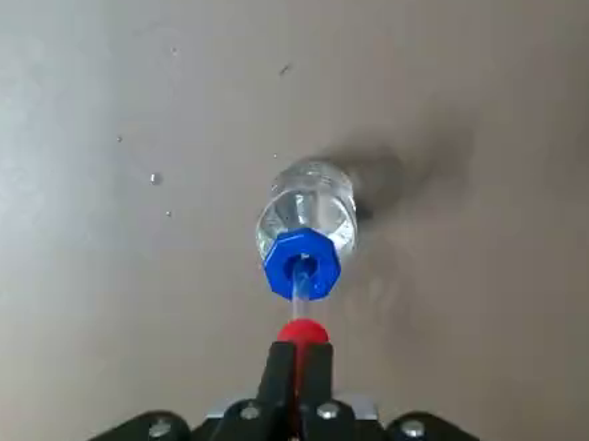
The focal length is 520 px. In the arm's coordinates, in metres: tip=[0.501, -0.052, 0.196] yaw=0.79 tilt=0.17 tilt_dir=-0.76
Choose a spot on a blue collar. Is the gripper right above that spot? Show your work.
Blue collar: pixel (303, 259)
Going straight down, the gripper lands at: (313, 250)
Offset right in the picture ≈ -0.005 m
Offset up in the picture ≈ -0.005 m
Picture right, in the arm's axes = (cos(yaw), sin(yaw)) = (cos(0.79), sin(0.79)) = (0.704, 0.710)
Picture up, in the arm's axes = (-sin(yaw), cos(yaw)) = (-0.710, 0.704)
Move = offset right · picture right + offset up · picture up = -0.005 · (0.704, 0.710) + (-0.005) · (-0.710, 0.704) = (0.000, -0.007) m
New position = tip + move = (0.501, -0.052) + (0.000, -0.007) = (0.501, -0.059) m
Length of the move = √(0.000² + (-0.007)²) = 0.007 m
Lined up (within 0.02 m)? 0.007 < 0.02, so yes
